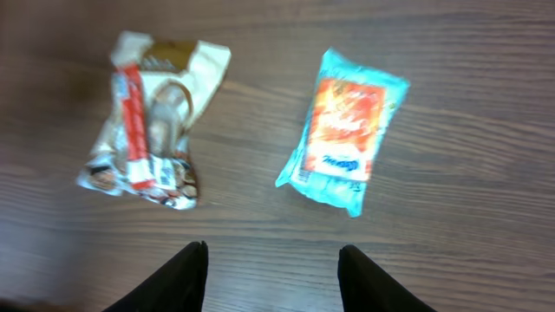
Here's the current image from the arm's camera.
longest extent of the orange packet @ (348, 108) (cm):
7.4
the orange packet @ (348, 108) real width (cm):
5.2
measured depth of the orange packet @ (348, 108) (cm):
21.9
